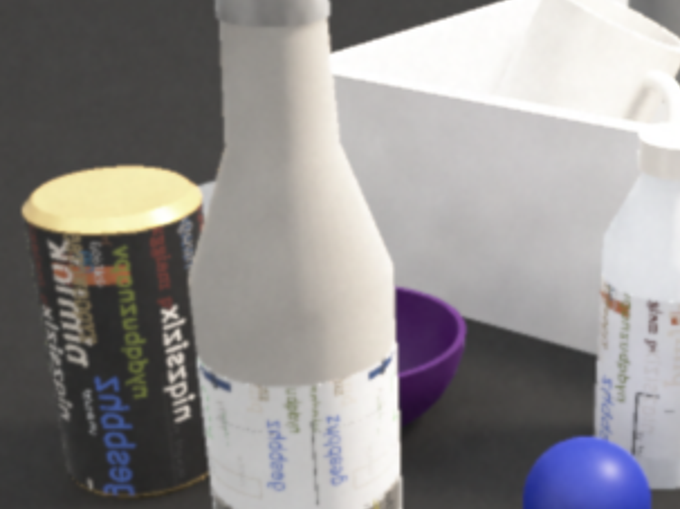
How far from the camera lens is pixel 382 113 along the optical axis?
652 mm

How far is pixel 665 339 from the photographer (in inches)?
18.60

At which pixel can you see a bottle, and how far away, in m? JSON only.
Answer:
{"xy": [667, 310], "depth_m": 0.467}

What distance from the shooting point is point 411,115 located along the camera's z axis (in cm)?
64.0

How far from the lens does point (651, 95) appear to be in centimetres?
63.5

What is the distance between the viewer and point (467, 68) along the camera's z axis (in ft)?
2.600

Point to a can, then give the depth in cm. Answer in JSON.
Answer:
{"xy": [122, 326], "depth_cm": 48.3}

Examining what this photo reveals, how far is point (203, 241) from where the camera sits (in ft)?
1.200

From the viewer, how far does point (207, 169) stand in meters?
0.903
